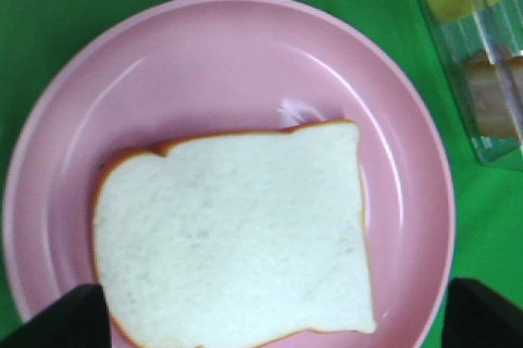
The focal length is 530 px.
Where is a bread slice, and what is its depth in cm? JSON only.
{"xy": [229, 248], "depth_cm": 23.8}
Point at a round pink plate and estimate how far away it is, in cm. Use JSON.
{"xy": [213, 61], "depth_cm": 25.1}
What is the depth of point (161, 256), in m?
0.231
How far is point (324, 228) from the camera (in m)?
0.255
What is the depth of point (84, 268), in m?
0.233
